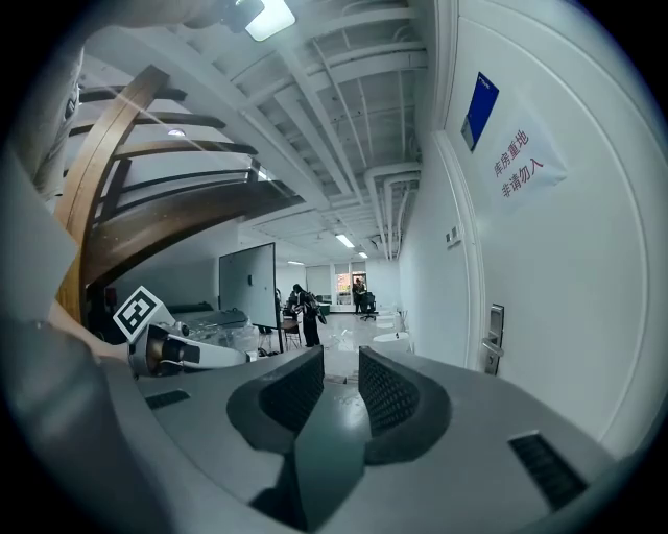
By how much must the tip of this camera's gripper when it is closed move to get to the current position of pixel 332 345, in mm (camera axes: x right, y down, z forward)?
(-129, 1790, 3548)

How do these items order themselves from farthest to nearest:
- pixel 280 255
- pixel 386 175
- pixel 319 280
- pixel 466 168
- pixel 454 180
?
1. pixel 319 280
2. pixel 280 255
3. pixel 386 175
4. pixel 454 180
5. pixel 466 168

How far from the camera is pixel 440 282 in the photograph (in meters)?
1.101

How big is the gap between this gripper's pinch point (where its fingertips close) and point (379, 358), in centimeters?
3.8

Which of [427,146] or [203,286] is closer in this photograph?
[427,146]

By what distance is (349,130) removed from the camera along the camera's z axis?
114.0cm

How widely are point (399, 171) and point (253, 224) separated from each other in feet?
7.815

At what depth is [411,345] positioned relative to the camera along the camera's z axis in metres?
2.823

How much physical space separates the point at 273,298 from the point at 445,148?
5.850 feet

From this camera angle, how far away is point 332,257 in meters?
4.645

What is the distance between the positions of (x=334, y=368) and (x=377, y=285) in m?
2.810

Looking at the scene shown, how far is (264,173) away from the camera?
8.449ft

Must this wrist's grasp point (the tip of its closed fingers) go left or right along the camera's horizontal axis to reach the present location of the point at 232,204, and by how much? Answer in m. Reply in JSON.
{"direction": "left", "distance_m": 0.702}

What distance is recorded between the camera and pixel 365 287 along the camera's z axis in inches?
191.70

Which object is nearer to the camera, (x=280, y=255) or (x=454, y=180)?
(x=454, y=180)

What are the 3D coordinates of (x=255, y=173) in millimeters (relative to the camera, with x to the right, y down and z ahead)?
(-1638, -1926, 2626)

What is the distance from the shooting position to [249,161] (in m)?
2.561

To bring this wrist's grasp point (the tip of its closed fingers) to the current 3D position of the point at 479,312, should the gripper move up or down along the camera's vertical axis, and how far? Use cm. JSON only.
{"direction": "down", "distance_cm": 12.4}

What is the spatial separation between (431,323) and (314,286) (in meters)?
4.238

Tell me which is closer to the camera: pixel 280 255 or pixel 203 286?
pixel 203 286

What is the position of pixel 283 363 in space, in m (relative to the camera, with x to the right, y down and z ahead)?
(-0.031, 0.053, 0.080)

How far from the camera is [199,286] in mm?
1734

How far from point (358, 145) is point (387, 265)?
3.891 m

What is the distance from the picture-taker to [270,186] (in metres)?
1.316

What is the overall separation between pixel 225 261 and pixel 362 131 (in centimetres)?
223.9

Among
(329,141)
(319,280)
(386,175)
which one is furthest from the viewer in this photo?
(319,280)

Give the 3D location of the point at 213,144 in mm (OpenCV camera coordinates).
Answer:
(-776, -788, 669)
